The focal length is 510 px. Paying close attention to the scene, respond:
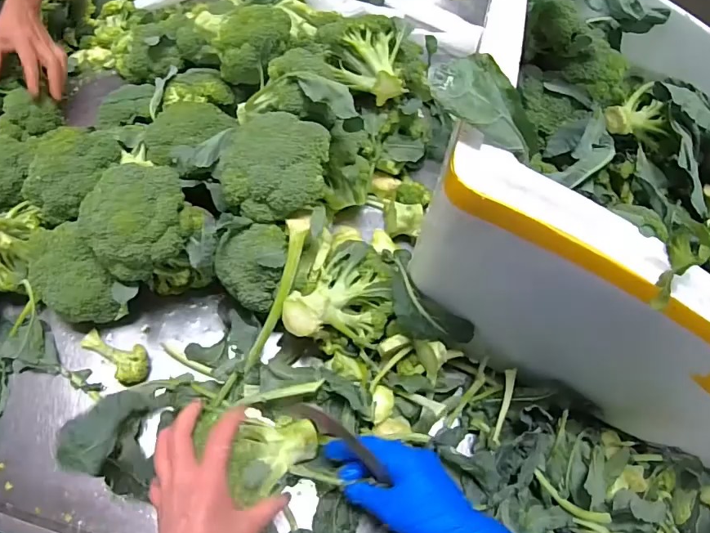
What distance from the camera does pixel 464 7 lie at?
2.719 ft

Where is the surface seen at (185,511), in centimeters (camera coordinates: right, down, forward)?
(-11.9, 17.8, 32.2)

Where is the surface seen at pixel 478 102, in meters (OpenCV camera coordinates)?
(0.082, -0.105, 0.305)

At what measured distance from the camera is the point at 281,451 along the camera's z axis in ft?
1.418

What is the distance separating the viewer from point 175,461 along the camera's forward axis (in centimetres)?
35.3

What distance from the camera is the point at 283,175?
44.2 centimetres

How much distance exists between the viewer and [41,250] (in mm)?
442

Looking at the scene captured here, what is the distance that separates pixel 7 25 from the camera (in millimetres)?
513

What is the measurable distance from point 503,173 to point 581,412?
330mm

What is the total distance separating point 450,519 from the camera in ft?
1.138

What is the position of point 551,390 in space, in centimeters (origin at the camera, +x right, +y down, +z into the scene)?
(20.8, 11.7, 48.3)

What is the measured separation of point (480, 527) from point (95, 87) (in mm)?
766

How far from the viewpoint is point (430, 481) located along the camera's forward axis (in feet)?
1.205

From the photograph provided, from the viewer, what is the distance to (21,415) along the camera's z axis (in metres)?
0.454
